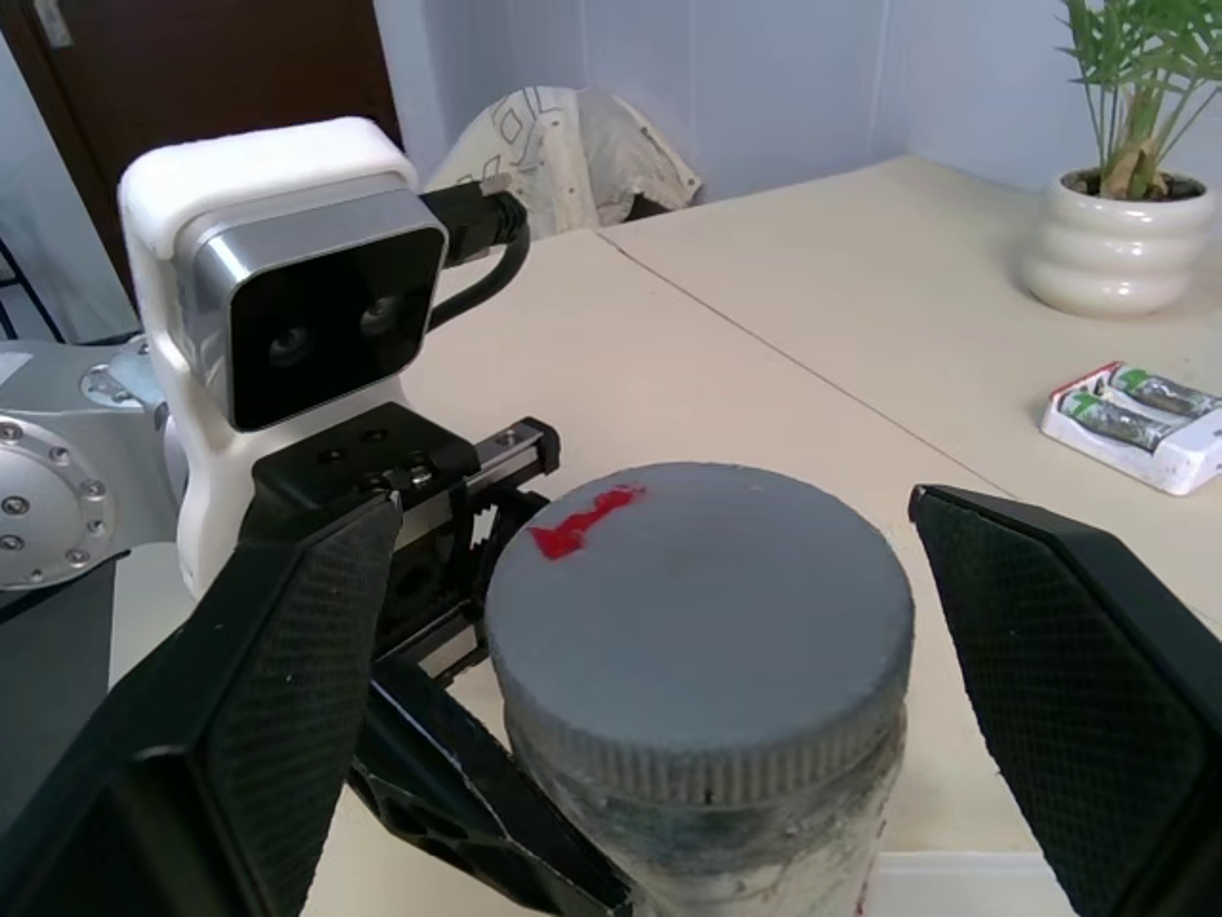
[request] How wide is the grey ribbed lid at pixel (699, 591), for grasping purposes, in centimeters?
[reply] 4.7 cm
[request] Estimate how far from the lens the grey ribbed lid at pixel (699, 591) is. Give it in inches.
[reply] 3.4 in
